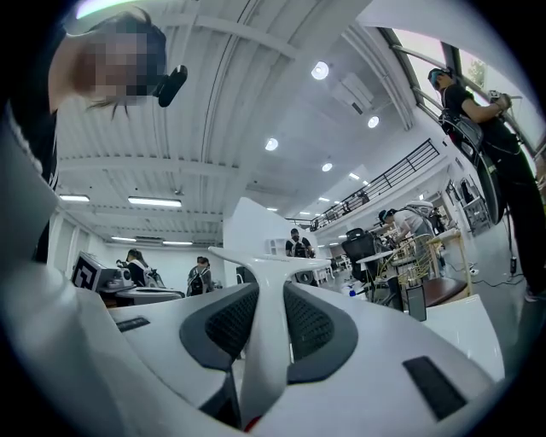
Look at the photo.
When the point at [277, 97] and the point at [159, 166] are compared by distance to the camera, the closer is the point at [277, 97].
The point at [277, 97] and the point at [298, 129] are 4.1 m apart.
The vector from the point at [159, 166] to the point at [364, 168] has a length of 7.6 m.
